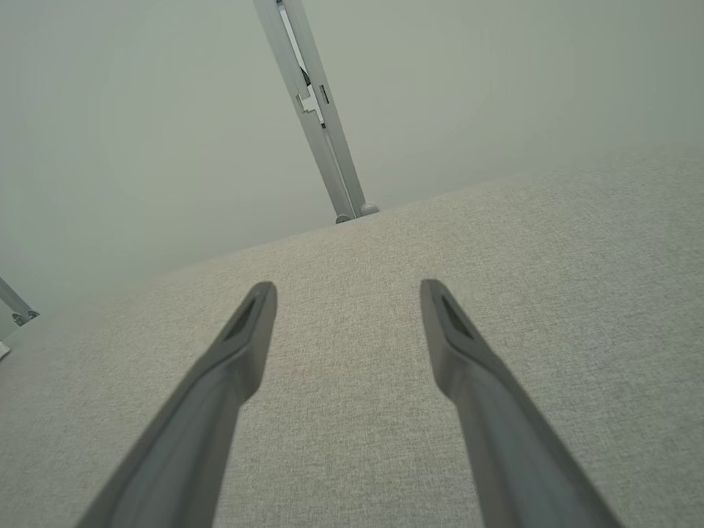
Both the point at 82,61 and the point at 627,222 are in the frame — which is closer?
the point at 627,222

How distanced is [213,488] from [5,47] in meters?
0.983

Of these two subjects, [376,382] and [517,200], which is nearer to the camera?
[376,382]

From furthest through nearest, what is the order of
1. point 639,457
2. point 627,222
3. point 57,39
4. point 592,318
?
1. point 57,39
2. point 627,222
3. point 592,318
4. point 639,457

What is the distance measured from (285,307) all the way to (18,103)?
2.666 ft

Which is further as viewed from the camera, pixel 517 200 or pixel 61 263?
pixel 61 263

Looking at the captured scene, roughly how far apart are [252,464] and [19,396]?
0.345 meters

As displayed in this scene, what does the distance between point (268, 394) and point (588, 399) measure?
204 millimetres

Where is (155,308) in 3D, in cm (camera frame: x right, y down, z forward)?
(-24.5, 5.6, 44.0)

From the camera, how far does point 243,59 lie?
0.659m

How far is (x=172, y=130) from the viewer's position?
2.391ft

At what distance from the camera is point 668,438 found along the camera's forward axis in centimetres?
17.7

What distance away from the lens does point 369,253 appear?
38.9 cm

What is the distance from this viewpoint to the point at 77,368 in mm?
383

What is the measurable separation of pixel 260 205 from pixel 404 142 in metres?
0.343

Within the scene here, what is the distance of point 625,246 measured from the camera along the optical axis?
28.6cm

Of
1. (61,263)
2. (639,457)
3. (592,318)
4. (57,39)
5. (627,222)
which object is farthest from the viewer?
(61,263)

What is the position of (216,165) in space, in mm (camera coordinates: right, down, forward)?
(-292, -213, 768)

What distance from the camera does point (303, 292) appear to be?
14.19 inches

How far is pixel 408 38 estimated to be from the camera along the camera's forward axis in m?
0.640

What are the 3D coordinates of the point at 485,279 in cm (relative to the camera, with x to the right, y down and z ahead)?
(10.9, 1.3, 30.1)

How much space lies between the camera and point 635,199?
1.089 feet

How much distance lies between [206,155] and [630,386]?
78.2cm
